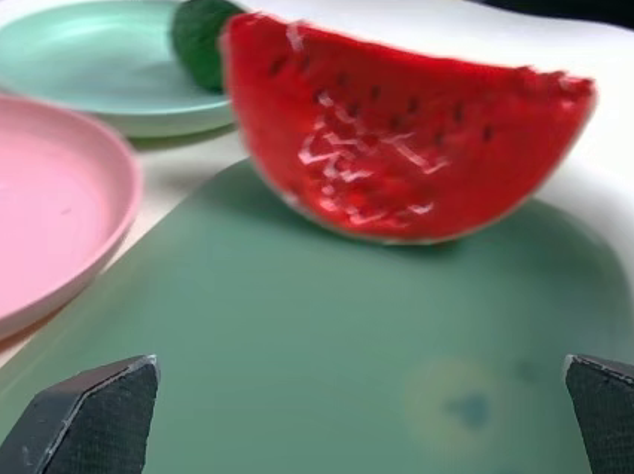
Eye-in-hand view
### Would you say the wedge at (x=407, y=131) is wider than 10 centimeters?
no

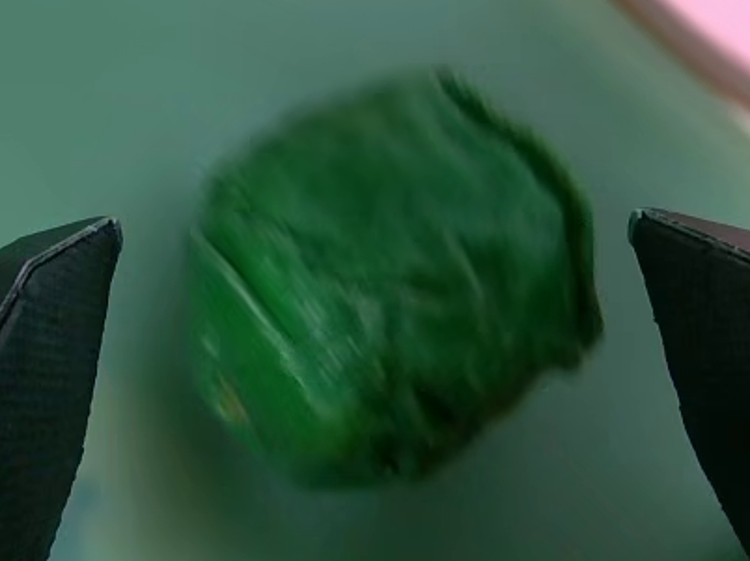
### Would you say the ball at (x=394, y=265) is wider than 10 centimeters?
no

